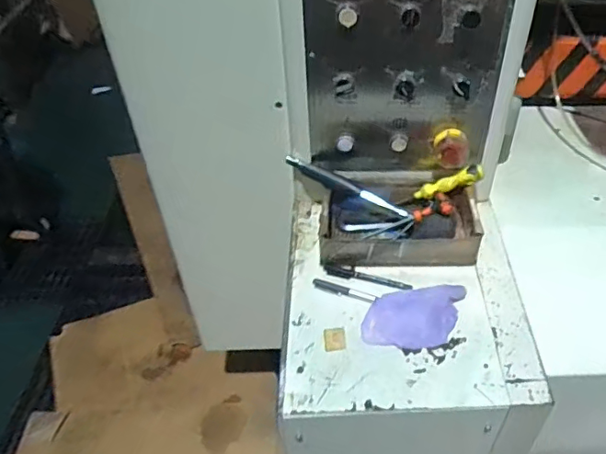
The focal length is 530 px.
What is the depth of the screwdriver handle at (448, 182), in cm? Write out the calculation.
Edges: (413, 198), (482, 170)
True size across the view ≈ 12.6 cm
Size in the image = √((482 − 413)² + (198 − 170)²) = 74 px
Distance from the camera = focal length × true size ÷ size in the image = 530 × 12.6 ÷ 74 = 90.2 cm
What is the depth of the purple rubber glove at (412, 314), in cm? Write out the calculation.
Edges: (360, 328), (458, 314)
True size across the view ≈ 14.2 cm
Size in the image = √((458 − 360)² + (328 − 314)²) = 99 px
Distance from the camera = focal length × true size ÷ size in the image = 530 × 14.2 ÷ 99 = 76.0 cm
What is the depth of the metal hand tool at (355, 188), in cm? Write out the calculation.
Edges: (285, 160), (410, 215)
True size across the view ≈ 23.2 cm
Size in the image = √((410 − 285)² + (215 − 160)²) = 137 px
Distance from the camera = focal length × true size ÷ size in the image = 530 × 23.2 ÷ 137 = 89.8 cm
